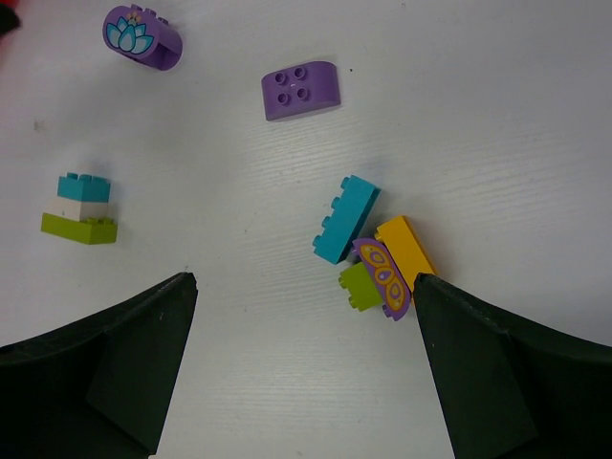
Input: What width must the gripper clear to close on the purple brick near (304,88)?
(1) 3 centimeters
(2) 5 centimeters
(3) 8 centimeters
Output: 1
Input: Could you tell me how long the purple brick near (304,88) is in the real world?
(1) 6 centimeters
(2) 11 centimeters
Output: 1
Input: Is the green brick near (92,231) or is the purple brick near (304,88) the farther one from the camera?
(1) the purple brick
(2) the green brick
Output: 2
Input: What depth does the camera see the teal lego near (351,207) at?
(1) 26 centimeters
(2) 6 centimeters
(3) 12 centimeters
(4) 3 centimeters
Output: 1
